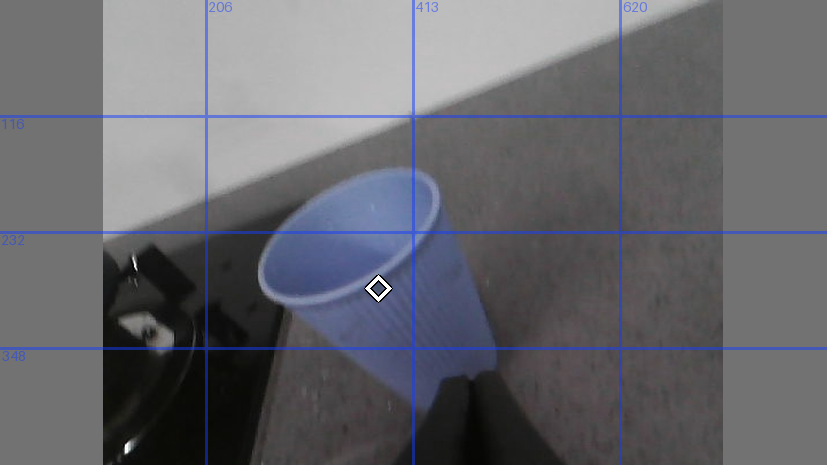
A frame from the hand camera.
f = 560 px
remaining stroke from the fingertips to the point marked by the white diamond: 0.09 meters
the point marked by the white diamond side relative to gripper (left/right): Left
